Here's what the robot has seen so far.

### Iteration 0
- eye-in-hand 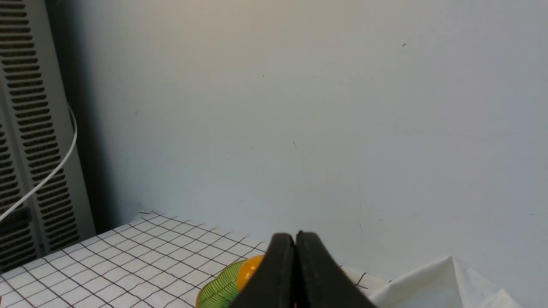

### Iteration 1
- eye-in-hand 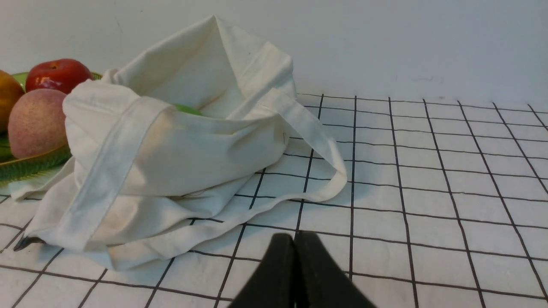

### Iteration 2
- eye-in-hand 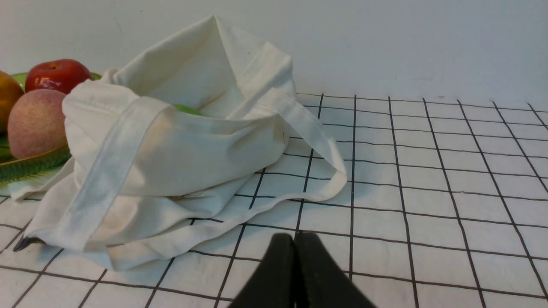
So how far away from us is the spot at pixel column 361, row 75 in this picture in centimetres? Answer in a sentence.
The z-distance from the camera to the spot at pixel column 361, row 75 is 57.5 centimeters.

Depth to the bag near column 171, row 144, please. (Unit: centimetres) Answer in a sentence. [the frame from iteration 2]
The camera is separated from the bag near column 171, row 144 by 32.8 centimeters.

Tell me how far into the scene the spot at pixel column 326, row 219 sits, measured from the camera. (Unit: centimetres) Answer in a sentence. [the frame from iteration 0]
The camera depth at the spot at pixel column 326, row 219 is 61.9 centimeters.

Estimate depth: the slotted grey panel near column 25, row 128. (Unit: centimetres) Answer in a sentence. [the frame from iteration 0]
The range from the camera to the slotted grey panel near column 25, row 128 is 81.7 centimeters.

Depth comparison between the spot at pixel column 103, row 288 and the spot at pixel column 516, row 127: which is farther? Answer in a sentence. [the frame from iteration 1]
Ranking the spot at pixel column 103, row 288 and the spot at pixel column 516, row 127 by depth, the farther comes out as the spot at pixel column 516, row 127.

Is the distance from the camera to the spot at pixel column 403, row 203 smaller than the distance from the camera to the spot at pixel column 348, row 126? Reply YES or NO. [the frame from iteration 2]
YES

